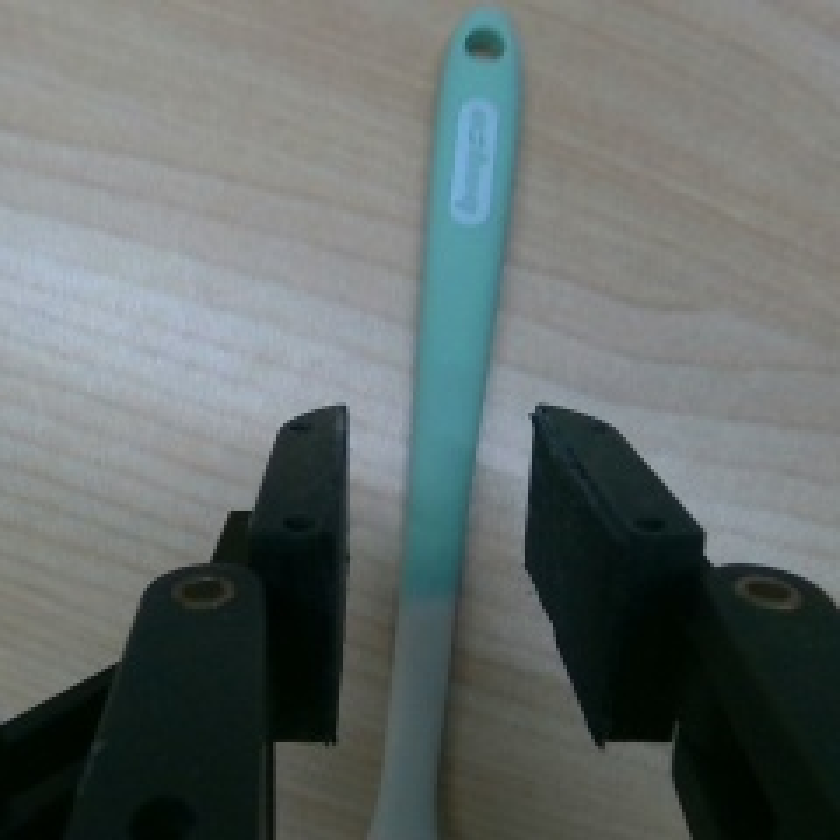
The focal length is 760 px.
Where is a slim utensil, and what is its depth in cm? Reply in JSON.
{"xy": [460, 334], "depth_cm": 13.3}
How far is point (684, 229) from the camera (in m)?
0.141
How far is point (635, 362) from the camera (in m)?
0.137
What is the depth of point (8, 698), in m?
0.127
